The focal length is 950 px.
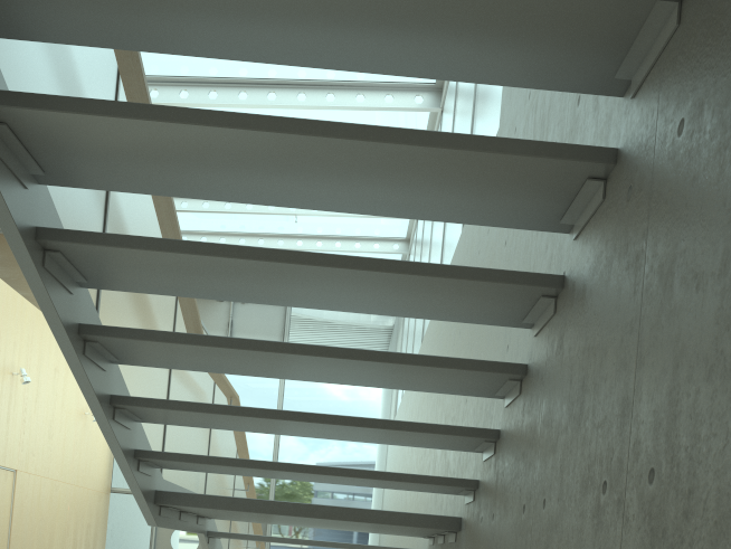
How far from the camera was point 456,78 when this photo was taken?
2.43 metres

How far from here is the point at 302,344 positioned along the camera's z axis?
10.7 ft

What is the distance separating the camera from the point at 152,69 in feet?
34.0

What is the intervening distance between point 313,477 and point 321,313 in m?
12.7

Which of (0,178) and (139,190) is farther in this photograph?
(139,190)

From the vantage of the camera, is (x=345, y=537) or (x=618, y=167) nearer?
(x=618, y=167)

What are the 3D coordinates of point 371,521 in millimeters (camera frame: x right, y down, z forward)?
(31, 1179, 4525)

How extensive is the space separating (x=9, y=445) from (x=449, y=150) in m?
10.2

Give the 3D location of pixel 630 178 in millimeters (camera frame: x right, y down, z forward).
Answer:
(586, -199, 2242)

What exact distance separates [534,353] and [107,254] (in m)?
1.36

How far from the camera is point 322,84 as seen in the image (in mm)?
10591

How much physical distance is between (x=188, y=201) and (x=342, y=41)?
1181cm

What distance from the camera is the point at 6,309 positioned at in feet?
36.9

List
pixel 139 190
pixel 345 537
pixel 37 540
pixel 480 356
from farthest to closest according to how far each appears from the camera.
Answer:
pixel 345 537
pixel 37 540
pixel 480 356
pixel 139 190

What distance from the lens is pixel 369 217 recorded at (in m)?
13.9

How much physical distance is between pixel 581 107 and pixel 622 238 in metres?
0.79

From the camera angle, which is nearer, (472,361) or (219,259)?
(219,259)

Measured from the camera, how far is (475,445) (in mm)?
3888

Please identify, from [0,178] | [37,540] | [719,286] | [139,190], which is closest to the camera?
[719,286]

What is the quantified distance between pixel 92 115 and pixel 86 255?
2.05 ft

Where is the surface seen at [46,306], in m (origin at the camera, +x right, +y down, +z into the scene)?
(-0.98, 0.10, 3.00)

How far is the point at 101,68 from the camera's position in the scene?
357cm

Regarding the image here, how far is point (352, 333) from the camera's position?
16.9 metres
